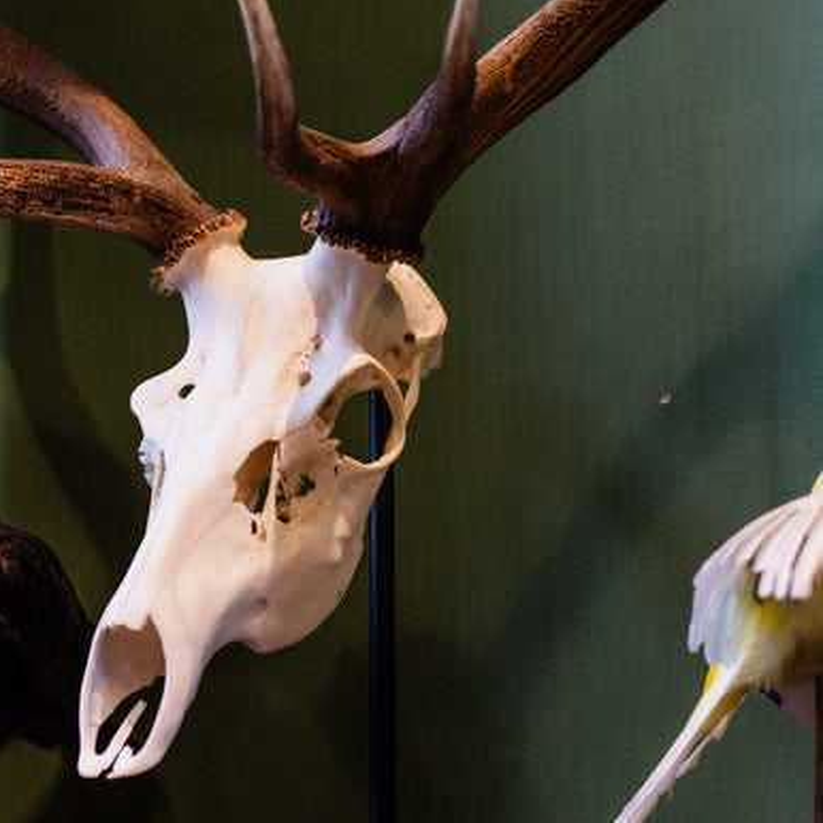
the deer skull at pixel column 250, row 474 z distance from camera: 123 centimeters
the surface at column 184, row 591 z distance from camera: 118 centimeters
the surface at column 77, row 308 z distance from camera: 176 centimeters
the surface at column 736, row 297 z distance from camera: 144 centimeters
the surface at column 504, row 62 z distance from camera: 123 centimeters
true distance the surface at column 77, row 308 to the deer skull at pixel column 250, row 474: 56 centimeters
